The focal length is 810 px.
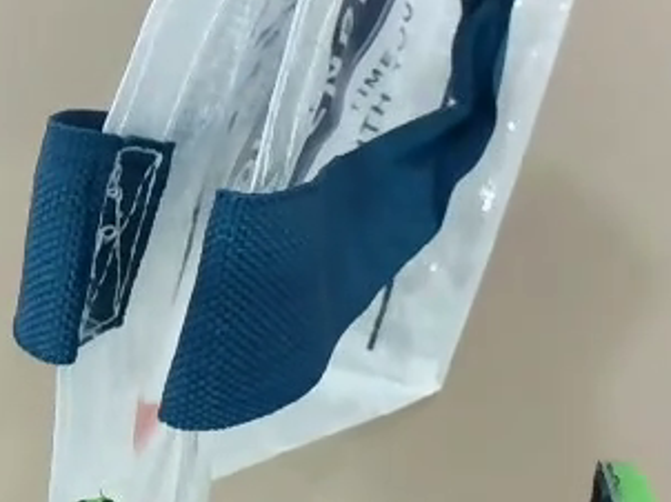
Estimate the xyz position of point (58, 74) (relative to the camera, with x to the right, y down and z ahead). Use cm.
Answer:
(-12.0, -7.9, 33.4)

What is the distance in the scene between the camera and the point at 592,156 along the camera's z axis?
0.289 meters

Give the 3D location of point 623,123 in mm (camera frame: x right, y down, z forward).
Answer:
(108, -49, 287)

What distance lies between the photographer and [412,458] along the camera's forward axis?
30.7 centimetres

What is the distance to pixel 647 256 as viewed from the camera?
0.288 metres

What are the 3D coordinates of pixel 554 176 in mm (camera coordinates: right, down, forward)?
(81, -28, 291)

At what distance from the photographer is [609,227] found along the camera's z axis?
0.951 feet

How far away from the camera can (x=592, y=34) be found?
28.6 cm

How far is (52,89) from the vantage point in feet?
1.100

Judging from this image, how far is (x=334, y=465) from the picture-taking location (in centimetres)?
31.2

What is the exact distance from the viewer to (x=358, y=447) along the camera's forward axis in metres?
0.311

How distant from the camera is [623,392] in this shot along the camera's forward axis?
0.292 meters
